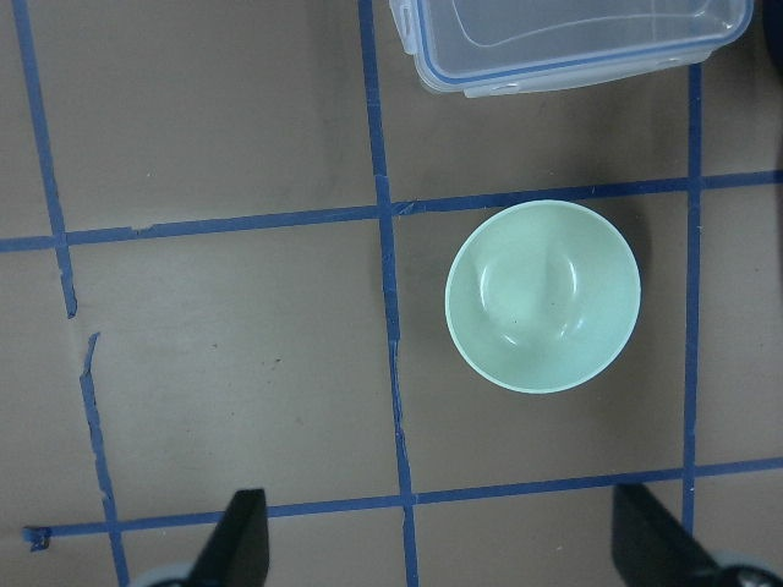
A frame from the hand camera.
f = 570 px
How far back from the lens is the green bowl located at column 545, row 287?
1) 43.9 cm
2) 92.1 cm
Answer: 1)
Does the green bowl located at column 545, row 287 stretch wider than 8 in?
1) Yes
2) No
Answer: 2)
